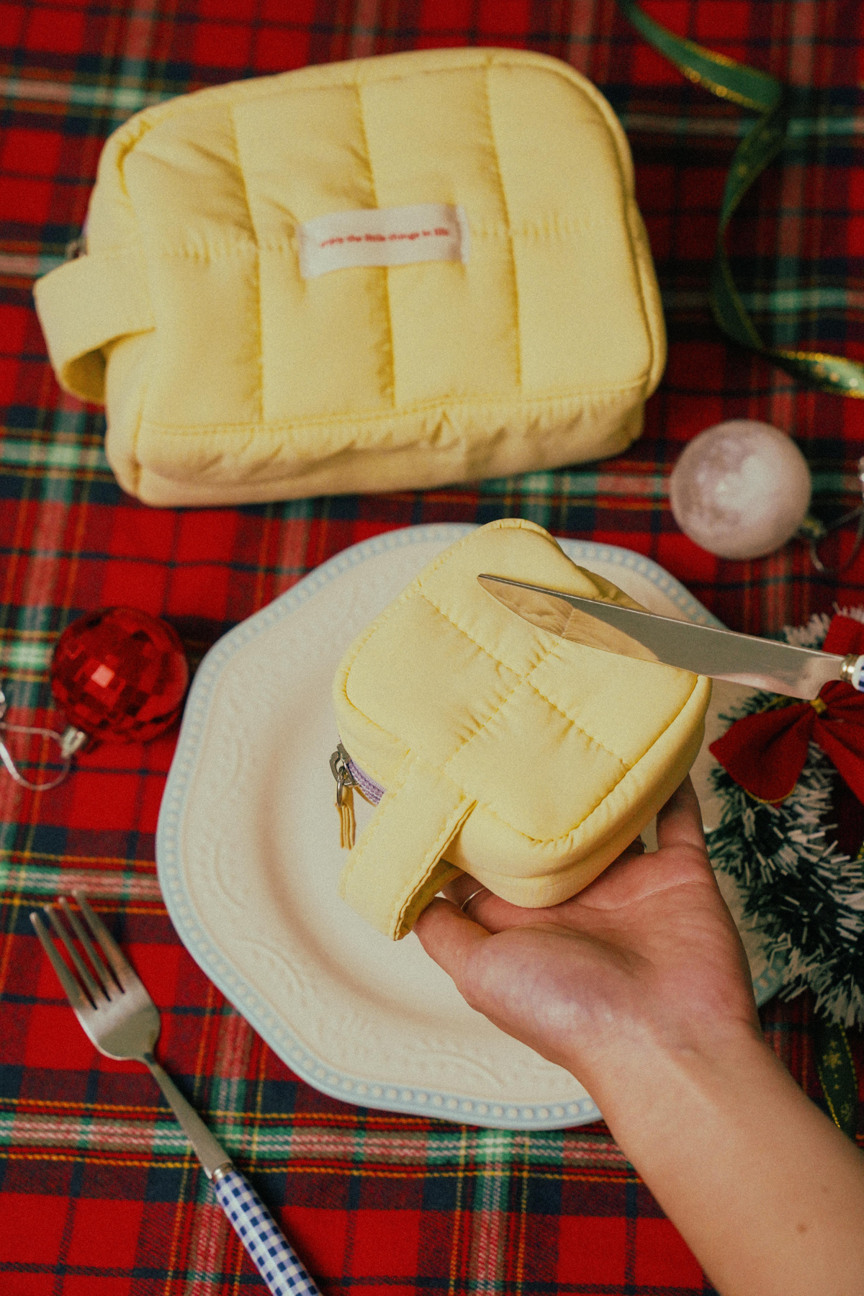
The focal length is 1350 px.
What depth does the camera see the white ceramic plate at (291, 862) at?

48.8 cm.

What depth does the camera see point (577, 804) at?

38.9 cm.

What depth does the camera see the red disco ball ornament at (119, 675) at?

47.0 cm.

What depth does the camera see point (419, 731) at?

39.5 cm.

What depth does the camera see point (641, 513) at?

52.9 cm.

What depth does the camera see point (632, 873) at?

42.3 cm.

